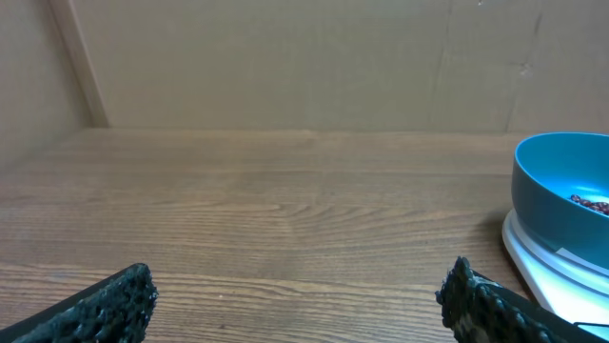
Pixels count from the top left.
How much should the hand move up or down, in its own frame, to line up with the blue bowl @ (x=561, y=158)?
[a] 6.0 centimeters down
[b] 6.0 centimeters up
a
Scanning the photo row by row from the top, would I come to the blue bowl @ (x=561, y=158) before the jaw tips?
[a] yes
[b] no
a
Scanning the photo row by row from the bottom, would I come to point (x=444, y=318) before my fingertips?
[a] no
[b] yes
b
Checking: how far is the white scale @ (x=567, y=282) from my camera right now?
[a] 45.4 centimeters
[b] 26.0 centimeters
b
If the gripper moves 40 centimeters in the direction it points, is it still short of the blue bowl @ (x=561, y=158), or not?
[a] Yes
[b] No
b
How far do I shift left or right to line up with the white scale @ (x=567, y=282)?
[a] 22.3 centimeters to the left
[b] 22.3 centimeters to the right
b
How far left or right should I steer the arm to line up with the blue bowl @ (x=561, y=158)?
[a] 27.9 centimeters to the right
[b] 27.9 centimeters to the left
a
